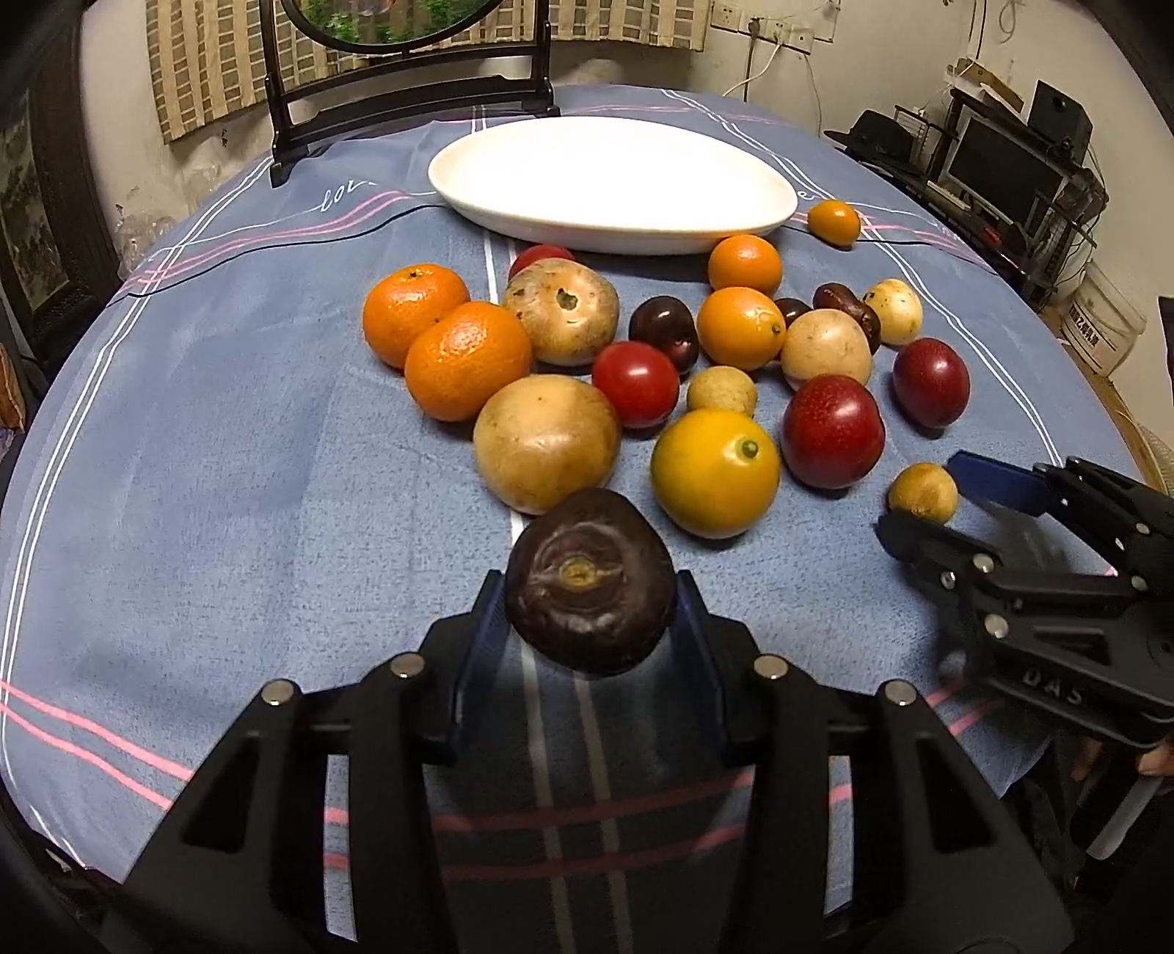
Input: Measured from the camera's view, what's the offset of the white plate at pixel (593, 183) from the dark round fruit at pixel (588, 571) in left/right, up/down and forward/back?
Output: 0.2 inches right / 9.1 inches up / 7.0 inches forward
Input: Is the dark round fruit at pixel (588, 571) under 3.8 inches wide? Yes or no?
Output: yes
